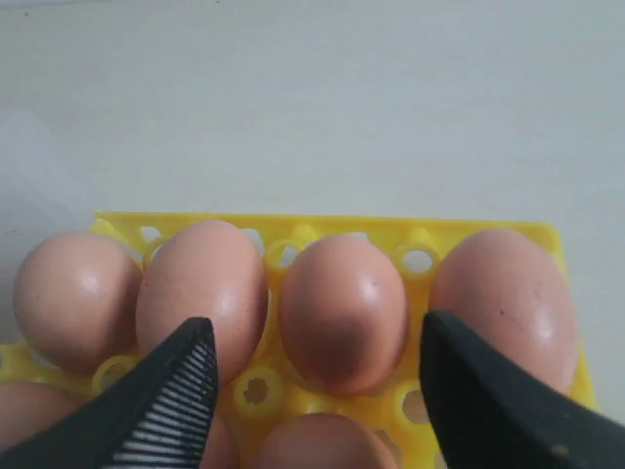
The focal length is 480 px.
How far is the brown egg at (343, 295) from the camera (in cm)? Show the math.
True span ≈ 4.7 cm
Opposite edges: (343, 234), (343, 395)
Span in pixels = 395 − 234 = 161 px
Depth = focal length × true span / span in pixels = 480 × 4.7 / 161 = 14.0 cm
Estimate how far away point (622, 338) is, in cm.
19.2
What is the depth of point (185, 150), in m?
0.28
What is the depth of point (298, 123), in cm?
28.5
